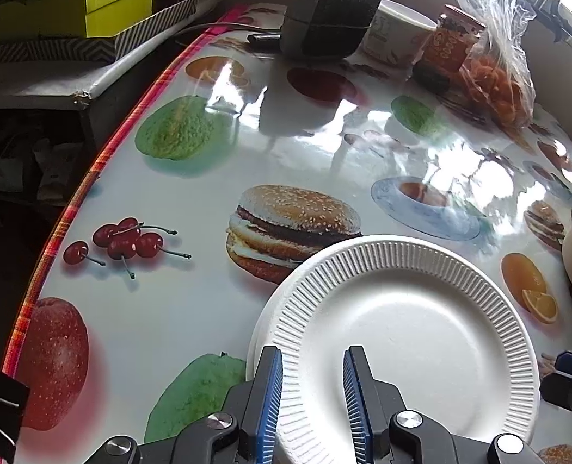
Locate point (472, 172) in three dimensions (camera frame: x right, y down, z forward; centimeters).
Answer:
(20.4, -7.1, 32.6)

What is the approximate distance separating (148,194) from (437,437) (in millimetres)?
223

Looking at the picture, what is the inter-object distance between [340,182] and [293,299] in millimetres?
125

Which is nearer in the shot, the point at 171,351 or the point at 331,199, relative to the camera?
the point at 171,351

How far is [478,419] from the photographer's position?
14.9 centimetres

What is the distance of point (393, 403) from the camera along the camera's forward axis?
0.080 metres

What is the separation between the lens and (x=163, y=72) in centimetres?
32.8

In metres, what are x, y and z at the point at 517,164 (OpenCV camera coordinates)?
(0.315, -0.104, 0.377)

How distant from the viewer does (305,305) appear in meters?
0.180

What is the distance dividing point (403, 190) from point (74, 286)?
0.263 m

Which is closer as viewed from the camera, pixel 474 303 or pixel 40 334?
pixel 40 334

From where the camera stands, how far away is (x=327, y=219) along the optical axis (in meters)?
0.241

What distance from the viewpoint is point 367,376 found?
0.303 feet

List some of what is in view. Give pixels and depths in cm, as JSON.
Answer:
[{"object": "white cup", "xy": [398, 30], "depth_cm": 40.4}, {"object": "round table", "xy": [202, 136], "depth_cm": 26.9}, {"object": "jar", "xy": [453, 43], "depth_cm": 37.1}, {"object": "dark heater", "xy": [331, 10], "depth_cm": 32.3}]

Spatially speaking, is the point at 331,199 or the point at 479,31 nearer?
the point at 331,199

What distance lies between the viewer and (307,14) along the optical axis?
32.2 centimetres

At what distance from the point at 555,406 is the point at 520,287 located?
11.3 cm

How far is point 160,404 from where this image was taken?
15.0 centimetres
